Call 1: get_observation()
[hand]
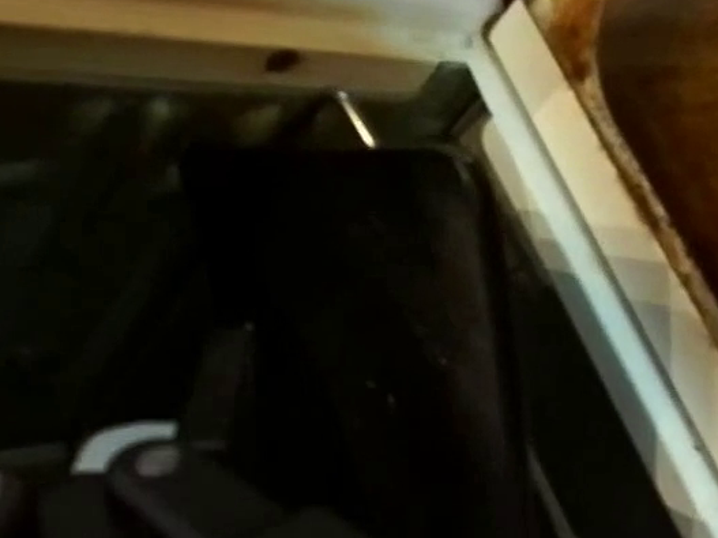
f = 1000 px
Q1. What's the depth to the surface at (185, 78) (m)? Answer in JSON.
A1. {"result_m": 0.205}

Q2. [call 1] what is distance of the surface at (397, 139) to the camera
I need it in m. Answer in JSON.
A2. {"result_m": 0.254}

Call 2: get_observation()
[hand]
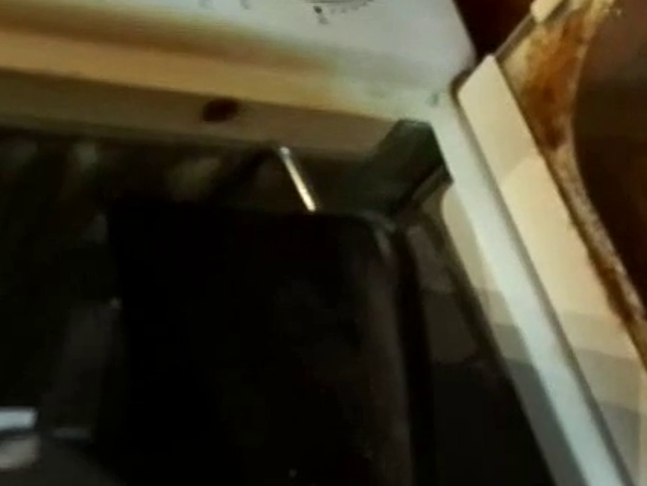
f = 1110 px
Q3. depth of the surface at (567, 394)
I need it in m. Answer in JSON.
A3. {"result_m": 0.218}

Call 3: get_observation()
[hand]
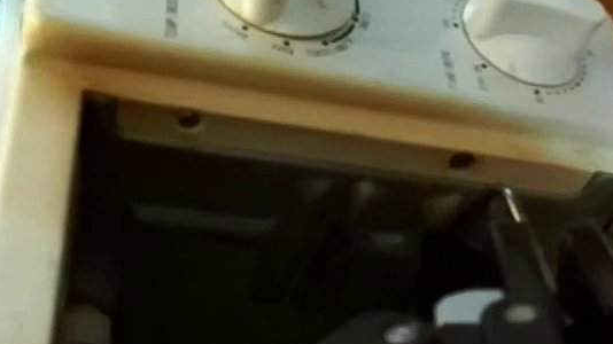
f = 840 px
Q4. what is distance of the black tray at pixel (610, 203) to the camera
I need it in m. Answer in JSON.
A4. {"result_m": 0.253}

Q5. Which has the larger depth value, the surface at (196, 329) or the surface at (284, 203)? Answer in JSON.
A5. {"result": "surface at (196, 329)"}

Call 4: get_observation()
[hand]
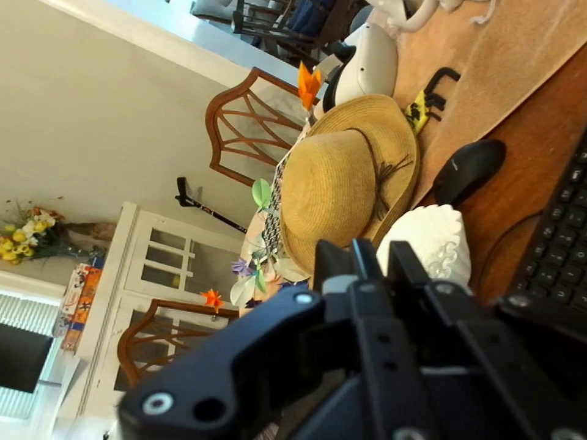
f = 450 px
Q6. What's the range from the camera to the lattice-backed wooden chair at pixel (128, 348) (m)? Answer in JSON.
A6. {"result_m": 1.795}

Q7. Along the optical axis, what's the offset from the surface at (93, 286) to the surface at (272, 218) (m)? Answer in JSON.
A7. {"result_m": -1.110}

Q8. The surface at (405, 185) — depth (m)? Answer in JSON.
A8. {"result_m": 0.649}

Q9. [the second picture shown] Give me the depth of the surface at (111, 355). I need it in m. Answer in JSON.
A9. {"result_m": 0.139}

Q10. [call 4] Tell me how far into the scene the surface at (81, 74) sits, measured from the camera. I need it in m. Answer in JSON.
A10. {"result_m": 1.830}

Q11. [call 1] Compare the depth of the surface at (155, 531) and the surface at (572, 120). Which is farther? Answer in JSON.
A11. {"result": "surface at (572, 120)"}

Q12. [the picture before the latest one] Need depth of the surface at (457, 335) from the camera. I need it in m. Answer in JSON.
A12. {"result_m": 0.129}

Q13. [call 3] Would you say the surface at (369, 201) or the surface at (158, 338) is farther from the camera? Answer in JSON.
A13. {"result": "surface at (158, 338)"}

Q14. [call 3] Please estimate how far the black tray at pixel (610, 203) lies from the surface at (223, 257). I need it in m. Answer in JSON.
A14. {"result_m": 0.119}

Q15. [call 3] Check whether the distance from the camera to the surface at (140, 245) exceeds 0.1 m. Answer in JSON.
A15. {"result": true}

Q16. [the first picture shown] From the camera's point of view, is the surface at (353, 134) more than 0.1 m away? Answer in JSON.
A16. {"result": true}

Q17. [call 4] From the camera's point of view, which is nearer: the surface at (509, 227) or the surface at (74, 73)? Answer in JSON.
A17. {"result": "surface at (509, 227)"}

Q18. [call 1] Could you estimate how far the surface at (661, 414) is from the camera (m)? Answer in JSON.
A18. {"result_m": 0.209}

